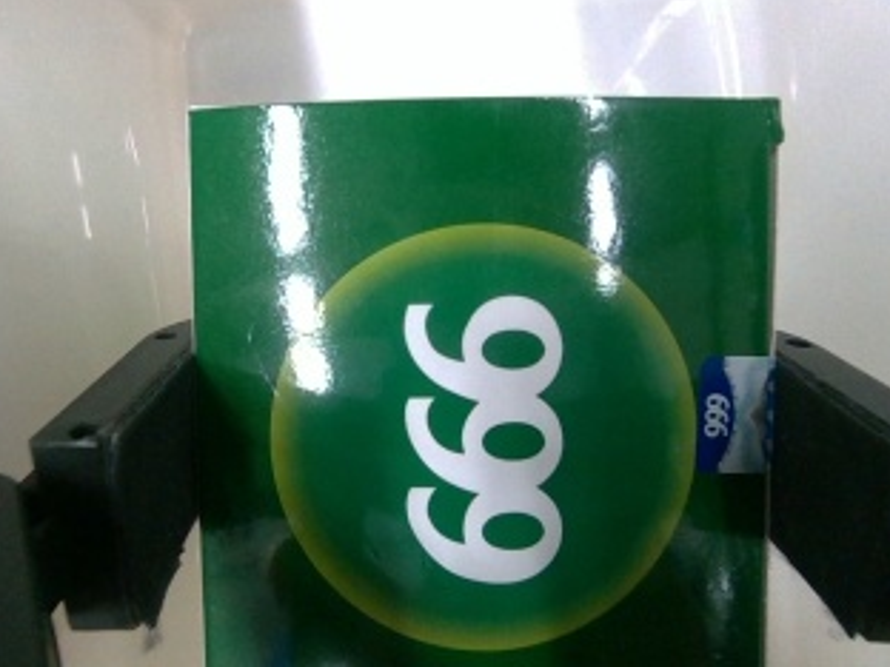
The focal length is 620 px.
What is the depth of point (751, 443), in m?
0.079
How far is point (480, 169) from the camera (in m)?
0.077
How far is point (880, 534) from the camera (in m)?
0.066
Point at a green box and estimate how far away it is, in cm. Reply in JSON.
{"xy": [486, 260], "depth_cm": 7.8}
